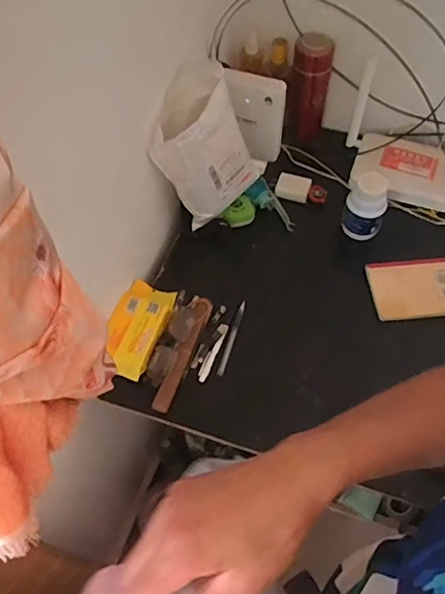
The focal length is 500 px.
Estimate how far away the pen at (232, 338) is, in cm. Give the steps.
Edges: (243, 300), (219, 376)
Actual size across the view ≈ 12.3 cm
Size in pixels = sqrt((243 - 219)^2 + (376 - 300)^2) = 80 px
Depth = focal length * actual size / size in pixels = 500 * 12.3 / 80 = 76.9 cm
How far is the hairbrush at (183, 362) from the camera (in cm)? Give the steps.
Edges: (204, 298), (159, 413)
Actual size across the view ≈ 18.4 cm
Size in pixels = sqrt((204 - 159)^2 + (413 - 298)^2) = 123 px
Depth = focal length * actual size / size in pixels = 500 * 18.4 / 123 = 74.8 cm
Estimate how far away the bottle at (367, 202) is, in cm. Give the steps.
Edges: (377, 172), (353, 239)
Actual size across the view ≈ 12.1 cm
Size in pixels = sqrt((377 - 353)^2 + (239 - 172)^2) = 71 px
Depth = focal length * actual size / size in pixels = 500 * 12.1 / 71 = 85.2 cm
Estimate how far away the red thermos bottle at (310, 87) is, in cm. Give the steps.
Edges: (317, 32), (299, 144)
Actual size across the view ≈ 21.3 cm
Size in pixels = sqrt((317 - 299)^2 + (144 - 32)^2) = 113 px
Depth = focal length * actual size / size in pixels = 500 * 21.3 / 113 = 94.2 cm
